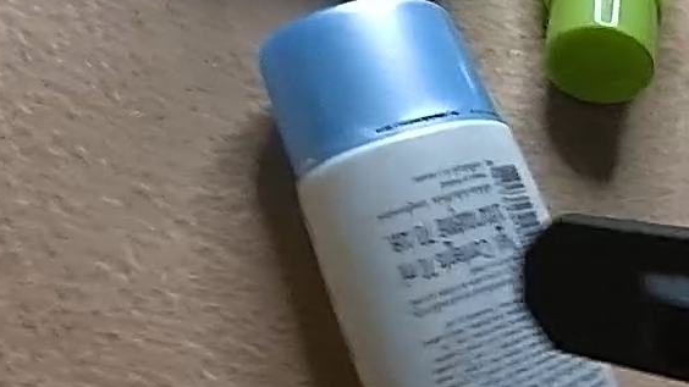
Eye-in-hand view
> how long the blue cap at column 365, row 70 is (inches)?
Maybe 1.5 in.
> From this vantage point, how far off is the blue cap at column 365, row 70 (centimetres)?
13.4 cm.
